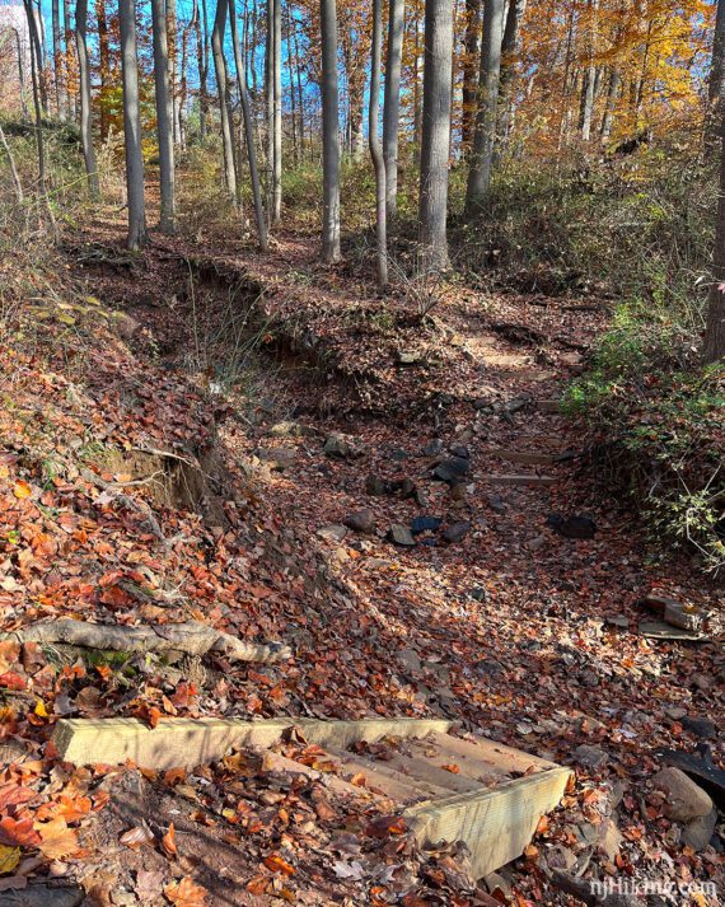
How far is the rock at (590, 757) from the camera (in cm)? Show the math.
Edges: (572, 757), (608, 757)
Real span ≈ 22.4 cm
Apparent span = 608 − 572 = 36 px
Focal length ≈ 660 px
Distance = focal length × real span ÷ apparent span = 660 × 22.4 ÷ 36 = 410.7 cm
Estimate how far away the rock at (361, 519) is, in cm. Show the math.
Edges: (343, 521), (375, 521)
Real span ≈ 36.2 cm
Apparent span = 375 − 343 = 32 px
Distance = focal length × real span ÷ apparent span = 660 × 36.2 ÷ 32 = 746.6 cm
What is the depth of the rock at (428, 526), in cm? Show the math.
Edges: (409, 527), (442, 522)
Real span ≈ 38.3 cm
Apparent span = √((442 − 409)² + (527 − 522)²) = 33 px
Distance = focal length × real span ÷ apparent span = 660 × 38.3 ÷ 33 = 766.0 cm
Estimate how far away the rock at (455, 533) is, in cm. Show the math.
Edges: (442, 532), (468, 531)
Real span ≈ 30.4 cm
Apparent span = √((468 − 442)² + (532 − 531)²) = 26 px
Distance = focal length × real span ÷ apparent span = 660 × 30.4 ÷ 26 = 771.7 cm
